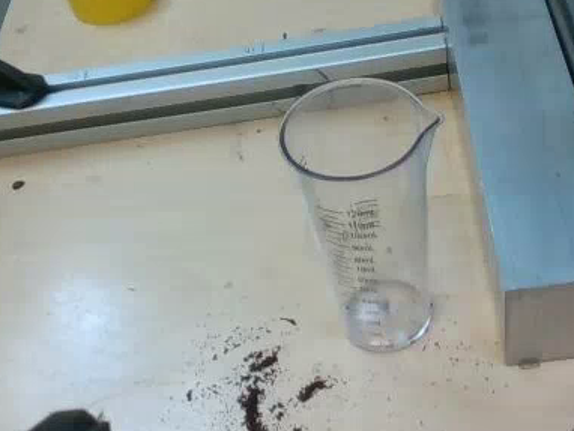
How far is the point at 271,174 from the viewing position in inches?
19.25

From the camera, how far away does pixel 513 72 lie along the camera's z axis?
1.408 feet

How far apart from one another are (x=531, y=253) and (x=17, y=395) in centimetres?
23.5

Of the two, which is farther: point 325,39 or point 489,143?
point 325,39

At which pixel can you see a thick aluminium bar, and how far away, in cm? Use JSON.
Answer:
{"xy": [531, 138], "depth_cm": 39.7}

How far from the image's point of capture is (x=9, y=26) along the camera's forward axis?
62.8 cm

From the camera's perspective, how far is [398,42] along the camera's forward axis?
0.50 metres

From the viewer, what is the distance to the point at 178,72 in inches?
20.76

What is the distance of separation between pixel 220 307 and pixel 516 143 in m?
0.16

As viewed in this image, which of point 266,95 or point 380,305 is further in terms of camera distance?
point 266,95

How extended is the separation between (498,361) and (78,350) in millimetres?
192

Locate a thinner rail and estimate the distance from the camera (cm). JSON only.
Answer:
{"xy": [169, 86], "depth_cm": 51.4}

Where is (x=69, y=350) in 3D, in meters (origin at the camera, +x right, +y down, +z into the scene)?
(-0.100, 0.063, 0.430)

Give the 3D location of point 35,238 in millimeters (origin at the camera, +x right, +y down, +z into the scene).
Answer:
(-130, 12, 488)

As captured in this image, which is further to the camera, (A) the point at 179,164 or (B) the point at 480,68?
(A) the point at 179,164

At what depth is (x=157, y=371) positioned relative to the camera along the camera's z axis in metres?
0.41

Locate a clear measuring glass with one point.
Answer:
(367,223)

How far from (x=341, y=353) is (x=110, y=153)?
201mm

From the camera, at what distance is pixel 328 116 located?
0.36m

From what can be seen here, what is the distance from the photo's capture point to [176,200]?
0.49 meters
